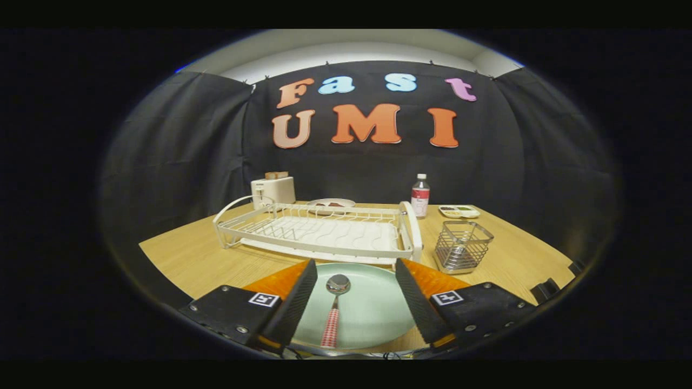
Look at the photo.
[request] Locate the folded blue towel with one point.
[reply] Folded blue towel not visible
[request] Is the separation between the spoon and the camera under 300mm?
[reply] Yes
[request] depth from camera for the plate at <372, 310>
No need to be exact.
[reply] About 182mm
